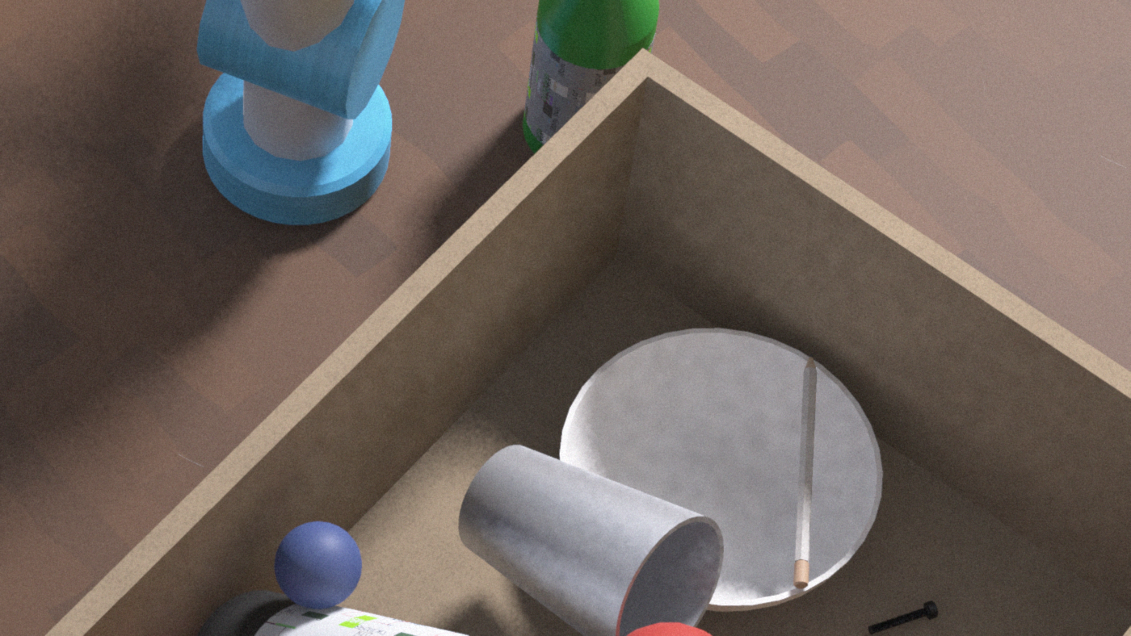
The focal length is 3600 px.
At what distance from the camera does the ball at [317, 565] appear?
1.74 metres
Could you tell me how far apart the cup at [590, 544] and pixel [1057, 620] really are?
0.29 metres
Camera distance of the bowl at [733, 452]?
1.95 metres
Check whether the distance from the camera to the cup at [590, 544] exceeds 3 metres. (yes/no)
no
